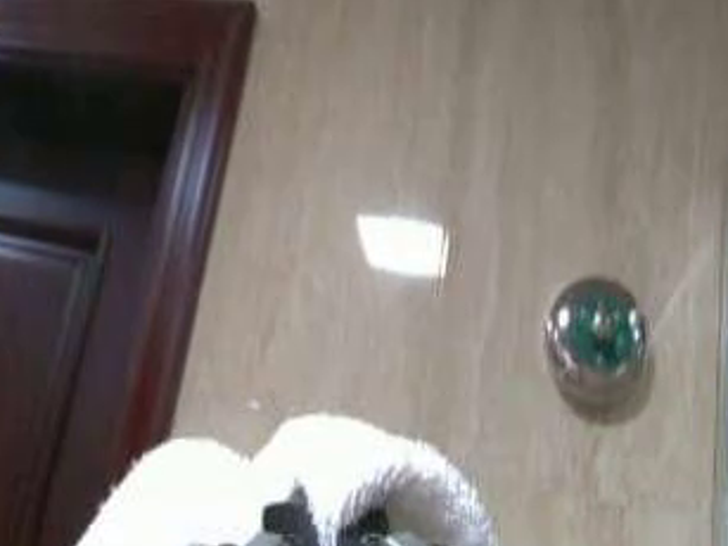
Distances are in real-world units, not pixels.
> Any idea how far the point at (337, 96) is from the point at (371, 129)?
5.1 cm
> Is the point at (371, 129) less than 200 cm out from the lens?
yes
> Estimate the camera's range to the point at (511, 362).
75.6 cm
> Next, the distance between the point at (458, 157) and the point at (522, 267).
11.3 cm
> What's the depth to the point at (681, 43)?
83.3 cm
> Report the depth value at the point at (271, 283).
81.5 cm
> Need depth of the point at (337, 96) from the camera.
87.0 cm
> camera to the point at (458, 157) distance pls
82.8 cm
